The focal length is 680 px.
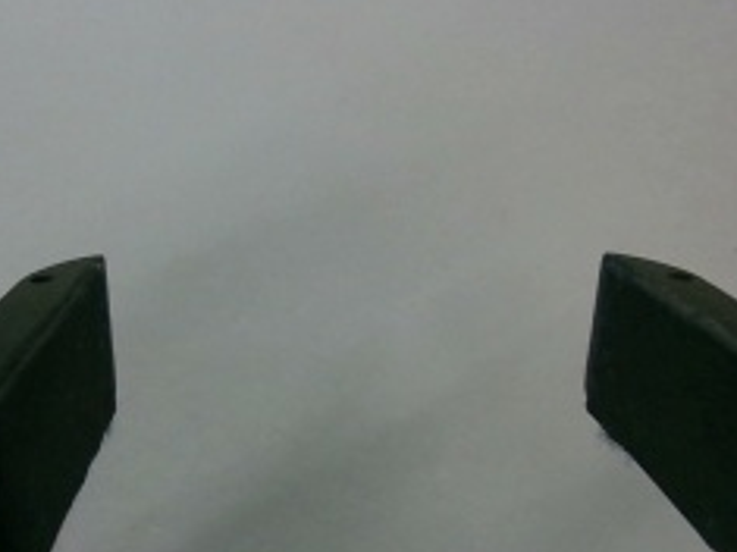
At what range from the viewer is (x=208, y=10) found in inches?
8.36

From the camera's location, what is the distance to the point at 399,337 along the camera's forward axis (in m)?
0.154

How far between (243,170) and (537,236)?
0.251 feet

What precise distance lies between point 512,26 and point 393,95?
1.90 inches

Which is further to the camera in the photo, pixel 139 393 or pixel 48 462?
pixel 139 393

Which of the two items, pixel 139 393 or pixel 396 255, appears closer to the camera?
pixel 139 393

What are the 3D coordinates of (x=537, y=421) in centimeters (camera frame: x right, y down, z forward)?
(3.4, 3.0, 14.5)

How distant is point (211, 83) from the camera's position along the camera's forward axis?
0.195m

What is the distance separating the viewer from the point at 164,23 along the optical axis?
209 mm

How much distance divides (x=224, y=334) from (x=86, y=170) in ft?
0.211

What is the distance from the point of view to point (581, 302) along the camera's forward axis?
160 millimetres

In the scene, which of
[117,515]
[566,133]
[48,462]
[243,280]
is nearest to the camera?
[48,462]

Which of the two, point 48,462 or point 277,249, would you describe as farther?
point 277,249

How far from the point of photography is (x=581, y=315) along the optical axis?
15.8 cm

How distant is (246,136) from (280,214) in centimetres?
2.9

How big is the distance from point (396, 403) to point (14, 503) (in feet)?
0.294

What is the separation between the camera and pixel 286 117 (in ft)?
0.617

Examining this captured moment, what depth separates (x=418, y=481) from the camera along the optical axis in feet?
0.451

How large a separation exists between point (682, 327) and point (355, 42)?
0.150 meters

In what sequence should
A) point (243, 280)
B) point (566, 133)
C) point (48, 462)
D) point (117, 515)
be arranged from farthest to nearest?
point (566, 133) → point (243, 280) → point (117, 515) → point (48, 462)

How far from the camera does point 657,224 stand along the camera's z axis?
173 mm

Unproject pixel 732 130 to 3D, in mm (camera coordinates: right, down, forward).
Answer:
(96, -39, 190)

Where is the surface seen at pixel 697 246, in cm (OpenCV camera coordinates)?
(7.7, -0.7, 16.9)
